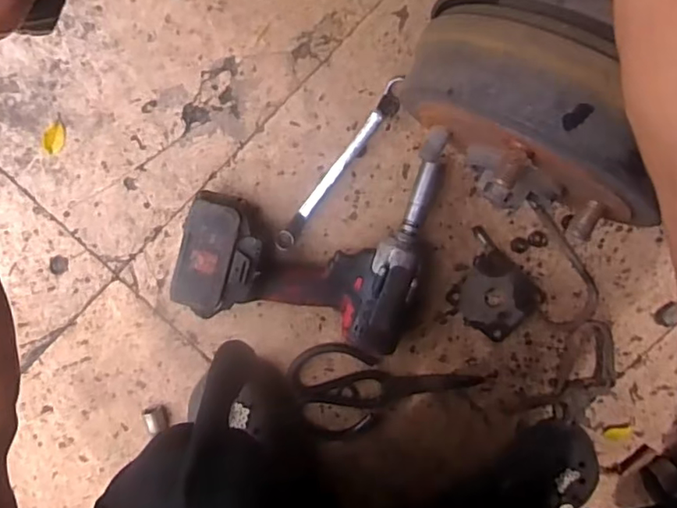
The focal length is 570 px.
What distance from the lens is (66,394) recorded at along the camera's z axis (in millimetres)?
645

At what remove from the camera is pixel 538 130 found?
264mm

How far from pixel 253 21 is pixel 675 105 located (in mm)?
475

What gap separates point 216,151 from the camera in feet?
1.985

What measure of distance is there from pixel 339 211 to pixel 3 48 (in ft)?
1.246

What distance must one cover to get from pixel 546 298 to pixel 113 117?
0.511 m

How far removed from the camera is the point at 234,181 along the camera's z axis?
61.1 centimetres

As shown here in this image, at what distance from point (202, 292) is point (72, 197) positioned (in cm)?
18.6

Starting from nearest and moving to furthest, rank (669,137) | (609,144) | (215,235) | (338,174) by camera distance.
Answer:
(669,137) < (609,144) < (215,235) < (338,174)

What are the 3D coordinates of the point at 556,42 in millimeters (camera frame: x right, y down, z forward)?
(99, -96, 261)

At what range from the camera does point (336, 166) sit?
23.69 inches

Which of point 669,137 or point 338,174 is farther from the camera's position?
point 338,174

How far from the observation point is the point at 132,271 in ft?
2.048

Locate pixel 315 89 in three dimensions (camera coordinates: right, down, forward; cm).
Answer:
(-2.4, -17.3, 59.8)

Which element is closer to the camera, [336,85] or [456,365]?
[336,85]

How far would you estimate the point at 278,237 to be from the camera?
62.0 centimetres

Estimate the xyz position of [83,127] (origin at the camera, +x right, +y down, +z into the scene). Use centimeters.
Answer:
(-26.7, -13.2, 59.3)

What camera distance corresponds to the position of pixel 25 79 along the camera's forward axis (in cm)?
58.0

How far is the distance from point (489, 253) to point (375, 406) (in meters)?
0.219

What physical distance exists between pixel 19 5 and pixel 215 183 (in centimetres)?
41.8

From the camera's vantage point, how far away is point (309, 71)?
595mm

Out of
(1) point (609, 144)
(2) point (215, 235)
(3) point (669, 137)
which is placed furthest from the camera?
(2) point (215, 235)
